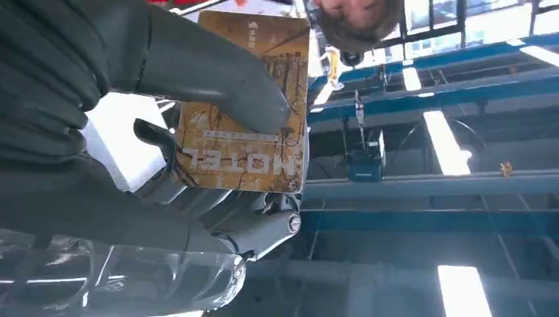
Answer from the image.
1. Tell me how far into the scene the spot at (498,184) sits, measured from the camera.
About 207.7 centimetres.
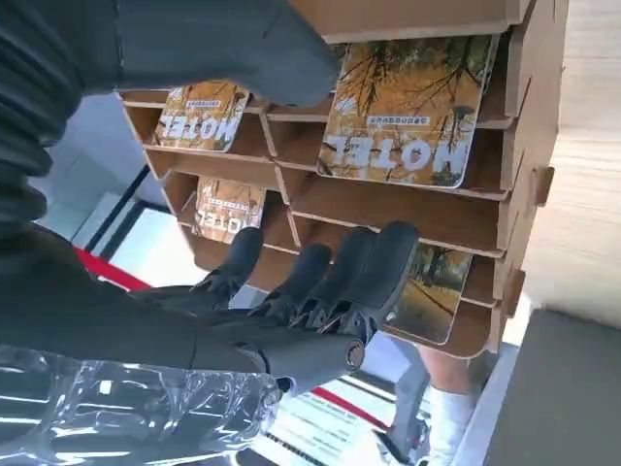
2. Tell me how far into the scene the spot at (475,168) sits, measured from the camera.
About 13.7 centimetres.
